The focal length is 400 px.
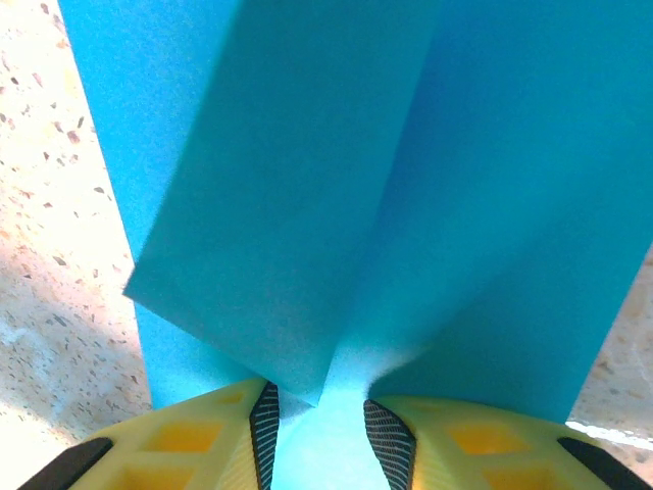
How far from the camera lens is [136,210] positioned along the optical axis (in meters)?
0.080

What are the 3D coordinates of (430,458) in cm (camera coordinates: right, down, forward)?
(1.6, 3.3, 6.2)

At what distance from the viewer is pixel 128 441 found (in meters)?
0.062

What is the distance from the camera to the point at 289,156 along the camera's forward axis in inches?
2.60

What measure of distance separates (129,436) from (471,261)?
62 mm

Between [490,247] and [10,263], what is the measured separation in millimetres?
150

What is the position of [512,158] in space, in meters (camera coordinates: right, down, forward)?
(0.026, -0.013, 0.057)

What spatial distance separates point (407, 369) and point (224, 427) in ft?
0.115

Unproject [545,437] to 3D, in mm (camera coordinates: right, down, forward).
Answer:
(34, 30, 62)

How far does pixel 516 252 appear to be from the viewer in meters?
0.063

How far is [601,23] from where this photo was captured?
50 mm

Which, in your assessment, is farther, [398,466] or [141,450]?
[398,466]

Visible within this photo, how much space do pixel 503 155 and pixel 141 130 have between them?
0.200ft

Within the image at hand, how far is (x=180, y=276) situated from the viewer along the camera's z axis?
3.27 inches

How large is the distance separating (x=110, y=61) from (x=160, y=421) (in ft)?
0.204

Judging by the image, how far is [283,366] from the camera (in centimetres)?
8.7

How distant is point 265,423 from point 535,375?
5.3cm

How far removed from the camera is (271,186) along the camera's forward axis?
0.069 metres

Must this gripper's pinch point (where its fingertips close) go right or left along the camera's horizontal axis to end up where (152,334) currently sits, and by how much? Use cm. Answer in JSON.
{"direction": "left", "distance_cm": 4.4}

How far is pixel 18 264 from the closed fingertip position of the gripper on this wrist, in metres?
0.115

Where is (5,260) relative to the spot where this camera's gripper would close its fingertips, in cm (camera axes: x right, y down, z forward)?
(-11.0, -3.1, 4.0)

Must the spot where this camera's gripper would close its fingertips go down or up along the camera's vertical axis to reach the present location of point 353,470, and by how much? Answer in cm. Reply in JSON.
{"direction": "down", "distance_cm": 2.0}

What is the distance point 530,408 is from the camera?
7.4cm
